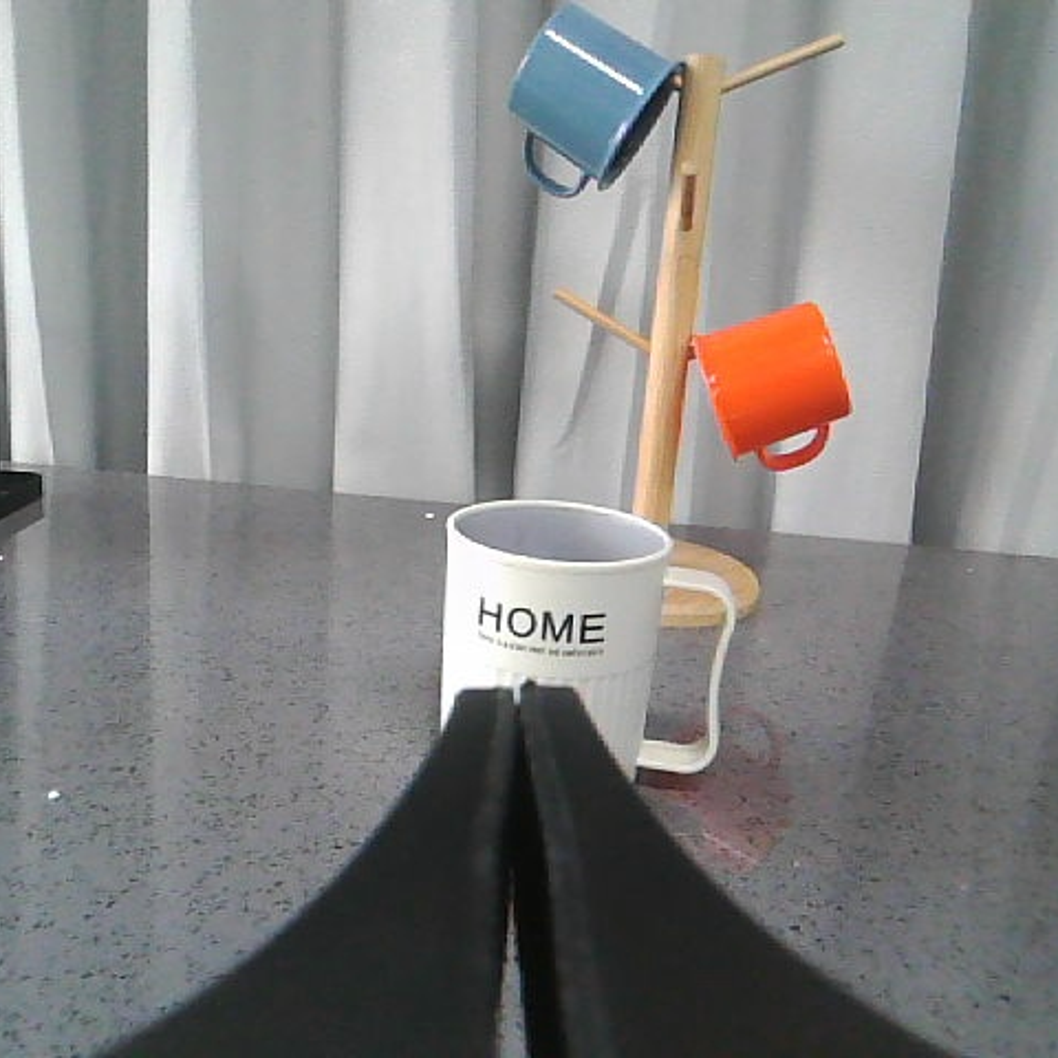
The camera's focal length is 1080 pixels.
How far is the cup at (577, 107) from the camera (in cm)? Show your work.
True span ≈ 7.2 cm
Edges: (517, 73), (640, 143)
Span in the image = √((640 - 517)² + (143 - 73)²) = 142 px
Distance = focal length × true span / span in the image = 1080 × 7.2 / 142 = 54.8 cm
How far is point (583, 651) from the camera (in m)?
0.367
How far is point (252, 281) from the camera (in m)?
0.775
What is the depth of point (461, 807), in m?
0.086
